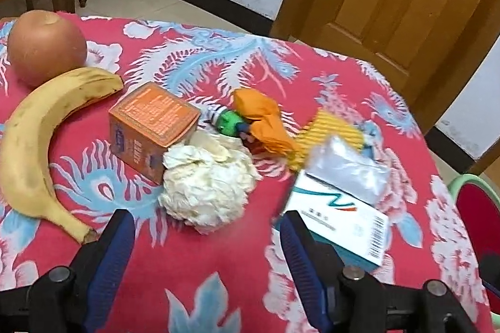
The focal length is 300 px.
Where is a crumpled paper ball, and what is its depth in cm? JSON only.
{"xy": [207, 184], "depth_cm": 16.6}
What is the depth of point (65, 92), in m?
0.206
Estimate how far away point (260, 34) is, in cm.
152.1
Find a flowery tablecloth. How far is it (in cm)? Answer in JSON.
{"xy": [214, 302], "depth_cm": 16.3}
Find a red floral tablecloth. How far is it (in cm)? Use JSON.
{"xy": [214, 273], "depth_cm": 17.6}
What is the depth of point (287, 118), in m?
0.290
